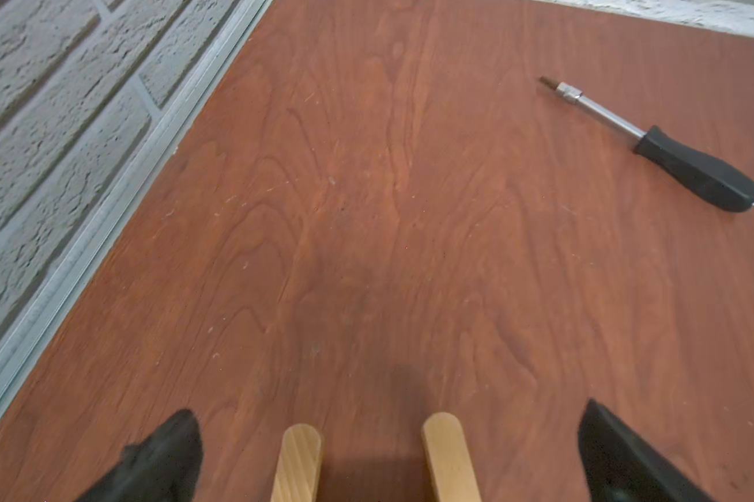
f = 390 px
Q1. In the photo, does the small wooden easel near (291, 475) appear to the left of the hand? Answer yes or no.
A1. yes

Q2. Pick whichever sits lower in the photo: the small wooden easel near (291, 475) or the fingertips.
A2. In the photo, the small wooden easel near (291, 475) appears lower than the fingertips.

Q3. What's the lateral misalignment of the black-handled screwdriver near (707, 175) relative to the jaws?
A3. About 23.6 cm to the right, I think.

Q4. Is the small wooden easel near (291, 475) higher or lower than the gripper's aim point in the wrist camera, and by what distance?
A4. 9.2 cm down relative to the gripper axis.

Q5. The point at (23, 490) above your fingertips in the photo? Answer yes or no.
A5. No.

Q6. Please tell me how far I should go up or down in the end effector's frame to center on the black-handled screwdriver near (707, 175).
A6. Move the gripper 2.8 cm down.

